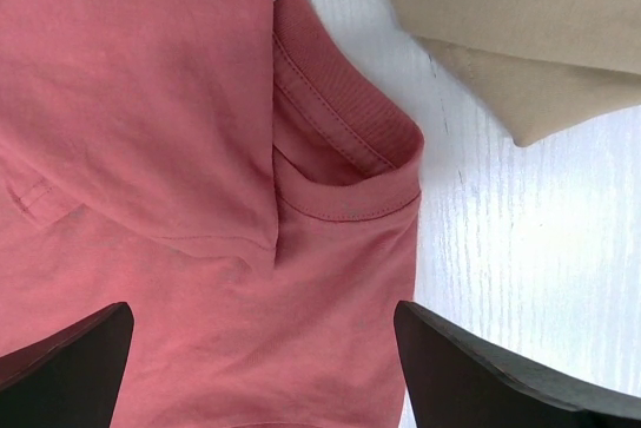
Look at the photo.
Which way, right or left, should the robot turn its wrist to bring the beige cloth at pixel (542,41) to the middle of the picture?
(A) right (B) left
A
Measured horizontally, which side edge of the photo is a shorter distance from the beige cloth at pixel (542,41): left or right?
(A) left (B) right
B
